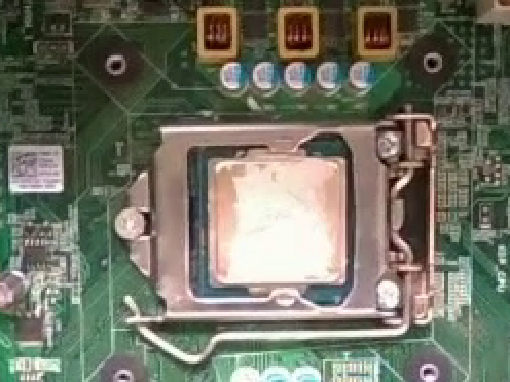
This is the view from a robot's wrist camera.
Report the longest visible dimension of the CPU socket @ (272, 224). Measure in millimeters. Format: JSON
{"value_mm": 73}
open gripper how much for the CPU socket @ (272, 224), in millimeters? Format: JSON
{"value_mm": 51}
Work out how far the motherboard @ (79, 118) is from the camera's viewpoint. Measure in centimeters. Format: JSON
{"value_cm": 19.3}
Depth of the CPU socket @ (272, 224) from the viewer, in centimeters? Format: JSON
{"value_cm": 19.2}
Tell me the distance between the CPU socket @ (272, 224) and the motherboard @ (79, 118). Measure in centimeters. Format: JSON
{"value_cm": 5.3}
